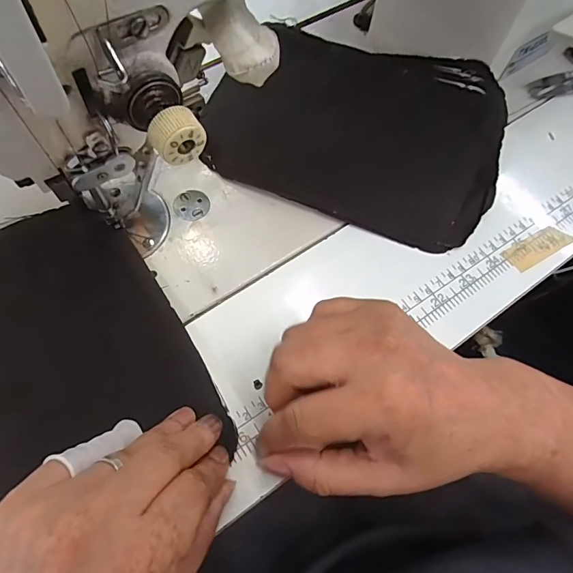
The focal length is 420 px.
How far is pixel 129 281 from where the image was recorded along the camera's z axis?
0.877ft

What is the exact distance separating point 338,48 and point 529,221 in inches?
7.61

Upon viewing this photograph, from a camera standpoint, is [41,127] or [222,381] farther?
[222,381]

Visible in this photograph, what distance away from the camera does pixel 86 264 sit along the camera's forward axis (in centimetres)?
26.8

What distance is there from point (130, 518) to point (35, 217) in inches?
8.11

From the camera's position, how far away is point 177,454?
0.185m

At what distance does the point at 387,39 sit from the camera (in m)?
0.345

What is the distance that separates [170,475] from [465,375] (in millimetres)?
146

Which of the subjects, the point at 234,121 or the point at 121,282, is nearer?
the point at 121,282

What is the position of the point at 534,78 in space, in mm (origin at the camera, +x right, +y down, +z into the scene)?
(208, -174, 356)

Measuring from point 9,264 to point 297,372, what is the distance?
0.193 meters

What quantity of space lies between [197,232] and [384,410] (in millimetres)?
173

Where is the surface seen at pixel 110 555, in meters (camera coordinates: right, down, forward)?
(-0.057, 0.088, 0.138)

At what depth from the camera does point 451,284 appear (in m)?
0.278

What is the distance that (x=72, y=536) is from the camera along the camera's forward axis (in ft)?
0.454

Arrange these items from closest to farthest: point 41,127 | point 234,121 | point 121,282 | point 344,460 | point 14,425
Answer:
point 41,127 → point 344,460 → point 14,425 → point 121,282 → point 234,121

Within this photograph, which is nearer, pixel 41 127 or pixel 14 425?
pixel 41 127

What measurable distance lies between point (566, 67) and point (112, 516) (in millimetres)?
456

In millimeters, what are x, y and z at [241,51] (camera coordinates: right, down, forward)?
(-17, -90, 163)

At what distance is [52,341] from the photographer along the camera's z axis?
0.810 feet

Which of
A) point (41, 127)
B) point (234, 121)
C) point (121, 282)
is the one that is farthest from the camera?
point (234, 121)

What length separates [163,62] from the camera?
164 millimetres

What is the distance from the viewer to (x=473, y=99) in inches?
11.99
